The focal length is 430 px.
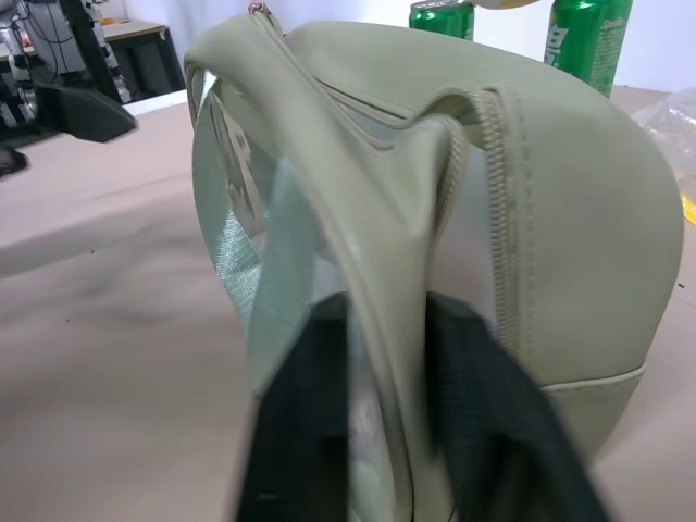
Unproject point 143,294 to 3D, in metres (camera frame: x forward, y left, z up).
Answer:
(0.307, 0.143, -0.023)

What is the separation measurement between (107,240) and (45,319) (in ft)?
0.33

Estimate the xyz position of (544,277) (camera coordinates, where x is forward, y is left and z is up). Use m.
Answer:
(0.090, -0.042, -0.003)

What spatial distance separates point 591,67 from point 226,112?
31.4 centimetres

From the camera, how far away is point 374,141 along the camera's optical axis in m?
0.10

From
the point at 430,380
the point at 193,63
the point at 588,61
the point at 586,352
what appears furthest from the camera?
the point at 588,61

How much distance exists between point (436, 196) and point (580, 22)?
33.3 centimetres

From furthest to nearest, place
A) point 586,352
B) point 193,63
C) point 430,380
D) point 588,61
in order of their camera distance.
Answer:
point 588,61 → point 193,63 → point 586,352 → point 430,380

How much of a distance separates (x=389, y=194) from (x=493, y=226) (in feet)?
0.07

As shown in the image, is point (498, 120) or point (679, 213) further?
point (679, 213)

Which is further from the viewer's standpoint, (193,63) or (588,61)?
(588,61)

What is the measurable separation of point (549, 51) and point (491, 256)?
1.112 ft

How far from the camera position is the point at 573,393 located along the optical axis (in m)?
0.10

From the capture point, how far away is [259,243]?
0.20 metres

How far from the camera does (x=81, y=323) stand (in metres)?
0.29

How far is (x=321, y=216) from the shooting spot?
8.5cm

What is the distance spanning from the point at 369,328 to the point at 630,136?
0.07 meters

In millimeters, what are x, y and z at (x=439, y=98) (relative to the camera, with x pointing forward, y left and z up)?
(93, -21, 35)

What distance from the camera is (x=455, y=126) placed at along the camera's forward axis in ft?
0.28

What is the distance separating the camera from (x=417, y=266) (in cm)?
7.8

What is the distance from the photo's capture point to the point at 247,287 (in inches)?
7.66

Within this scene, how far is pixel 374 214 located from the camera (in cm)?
8.0

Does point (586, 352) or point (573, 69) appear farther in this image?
point (573, 69)
